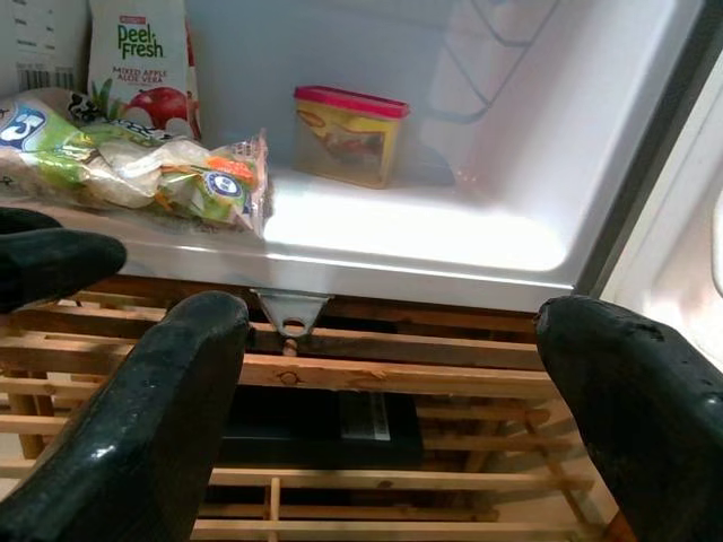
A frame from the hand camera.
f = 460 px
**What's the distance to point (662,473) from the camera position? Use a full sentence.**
Measured from the camera, point (662,473) is 64 mm away.

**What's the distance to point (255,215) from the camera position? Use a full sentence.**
Measured from the camera, point (255,215) is 273 mm away.

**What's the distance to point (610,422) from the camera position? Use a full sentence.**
Measured from the camera, point (610,422) is 74 mm away.

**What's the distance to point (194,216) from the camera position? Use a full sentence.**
Measured from the camera, point (194,216) is 258 mm away.

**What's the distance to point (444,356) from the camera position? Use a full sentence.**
Measured from the camera, point (444,356) is 295 mm away.

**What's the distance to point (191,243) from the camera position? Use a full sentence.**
Measured from the camera, point (191,243) is 257 mm away.

